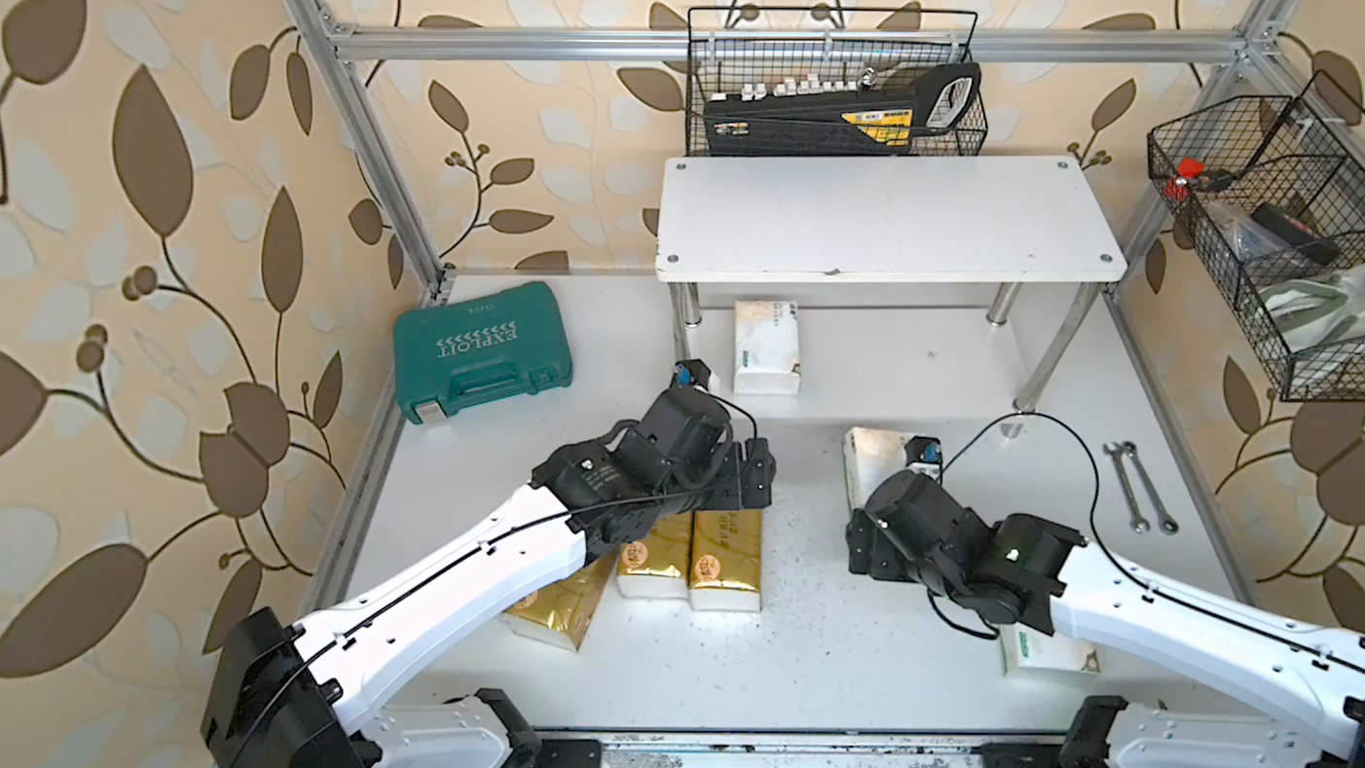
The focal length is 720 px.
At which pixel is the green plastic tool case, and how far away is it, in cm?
(507, 344), 106.9 cm
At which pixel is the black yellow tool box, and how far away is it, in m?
(871, 113), 0.824 m
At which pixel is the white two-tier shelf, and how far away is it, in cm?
(893, 216), 80.5 cm
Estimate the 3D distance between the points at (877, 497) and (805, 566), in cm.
29.7
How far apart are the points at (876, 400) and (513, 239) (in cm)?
66.0
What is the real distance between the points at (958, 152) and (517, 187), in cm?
66.4
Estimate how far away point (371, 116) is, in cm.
103.3
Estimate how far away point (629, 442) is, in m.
0.59
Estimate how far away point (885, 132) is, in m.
0.85
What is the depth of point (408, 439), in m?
1.04
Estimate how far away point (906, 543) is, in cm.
62.9
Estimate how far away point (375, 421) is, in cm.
110.5
